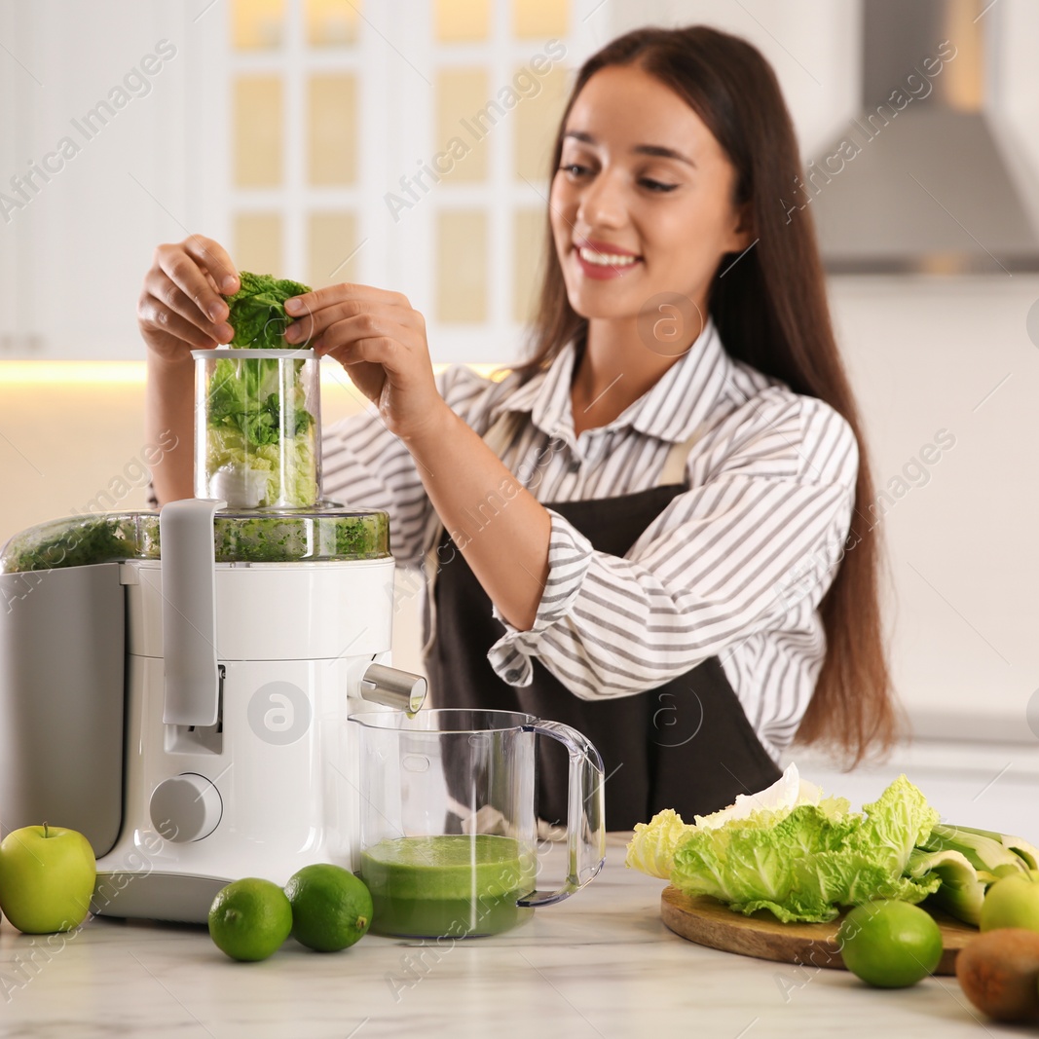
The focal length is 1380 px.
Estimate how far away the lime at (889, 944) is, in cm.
80.9
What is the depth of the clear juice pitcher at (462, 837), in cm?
88.2
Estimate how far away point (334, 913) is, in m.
0.856
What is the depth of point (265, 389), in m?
0.936
